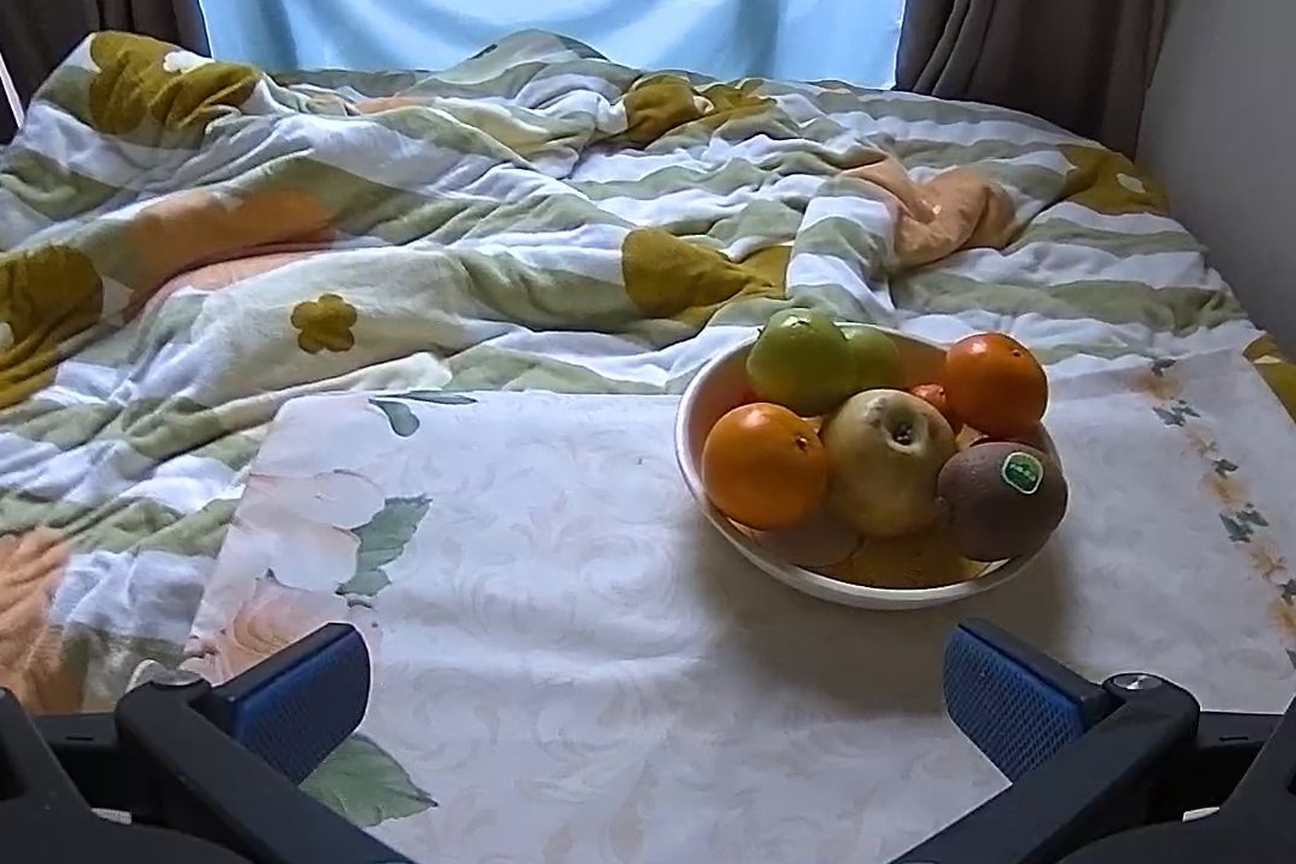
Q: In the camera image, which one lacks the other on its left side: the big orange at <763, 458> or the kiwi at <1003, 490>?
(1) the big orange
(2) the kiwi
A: (1)
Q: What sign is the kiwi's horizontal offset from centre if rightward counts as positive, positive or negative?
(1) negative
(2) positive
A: (2)
